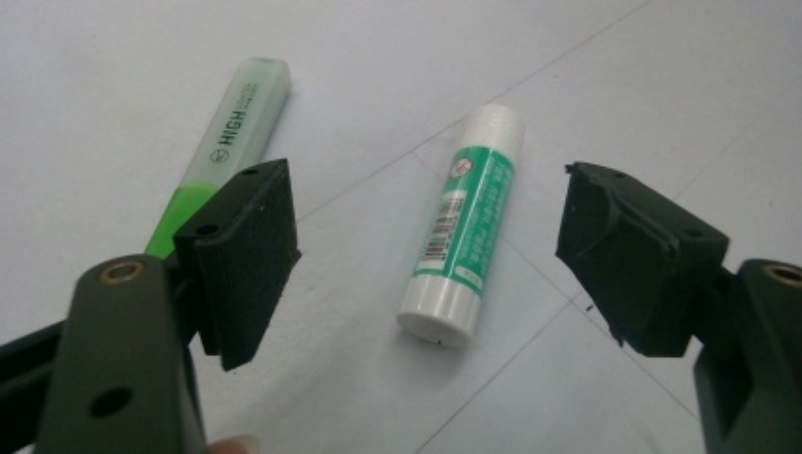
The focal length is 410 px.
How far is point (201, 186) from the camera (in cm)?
15.5
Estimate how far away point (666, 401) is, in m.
0.135
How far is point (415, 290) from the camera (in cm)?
13.0
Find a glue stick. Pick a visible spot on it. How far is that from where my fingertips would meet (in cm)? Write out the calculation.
Where the fingertips would meet: at (419, 209), depth ≈ 10.8 cm
Glue stick: at (466, 226), depth ≈ 13.8 cm
Ahead = object depth - fingertip depth = 13.8 - 10.8 = 3.0 cm
Right of the fingertips ≈ 1.7 cm
Down from the fingertips ≈ 0.4 cm
Distance = √(ahead² + right² + down²) = √(3.0² + 1.7² + 0.4²) = 3.5 cm
